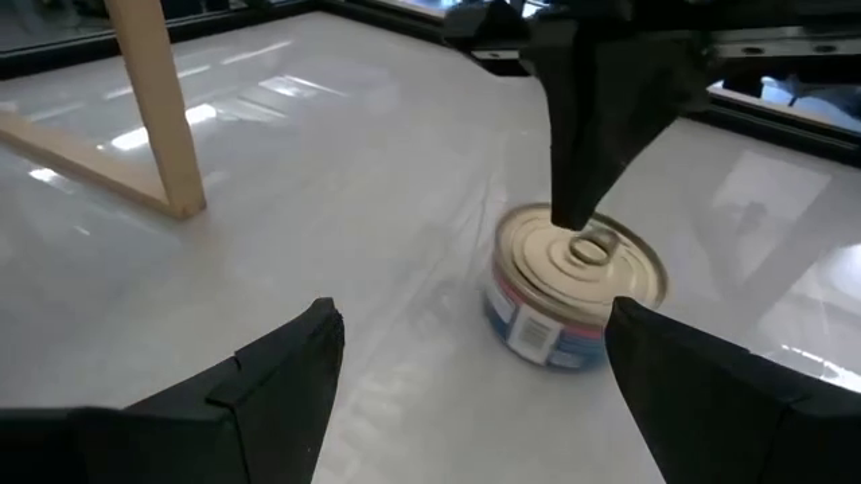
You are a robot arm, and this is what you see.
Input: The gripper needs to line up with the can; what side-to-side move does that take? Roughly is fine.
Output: 0.05 meters to the right
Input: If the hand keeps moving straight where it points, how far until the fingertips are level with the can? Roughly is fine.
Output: around 0.10 meters
